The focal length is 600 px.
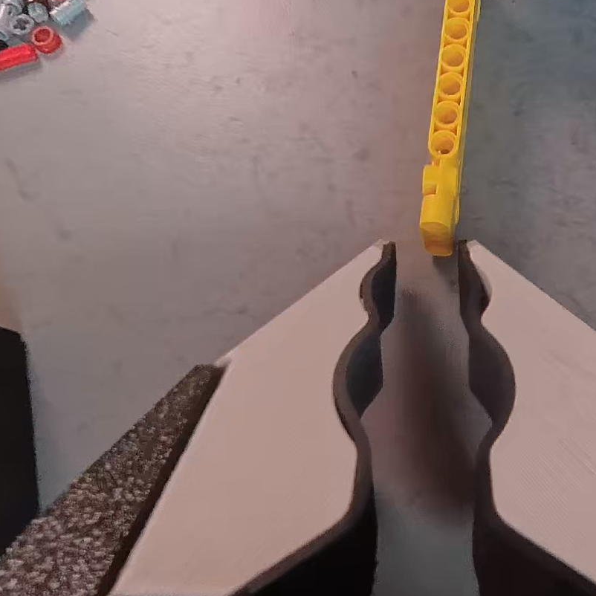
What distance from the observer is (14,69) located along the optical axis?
8.24 inches

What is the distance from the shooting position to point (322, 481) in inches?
3.03

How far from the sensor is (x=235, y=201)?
0.177 m

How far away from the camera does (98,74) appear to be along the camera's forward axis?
0.201 metres

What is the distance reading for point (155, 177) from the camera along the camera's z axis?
18.6 cm

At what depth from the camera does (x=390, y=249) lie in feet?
0.447
